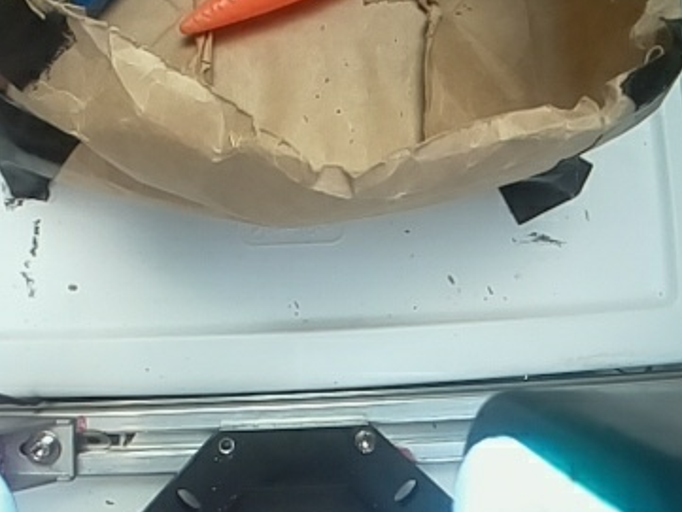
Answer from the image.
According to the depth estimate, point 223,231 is two hundred seventy-six millimetres from the camera.
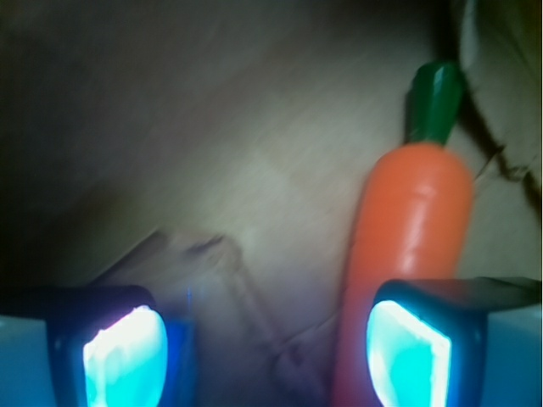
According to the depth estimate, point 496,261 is ninety-six millimetres from the camera.
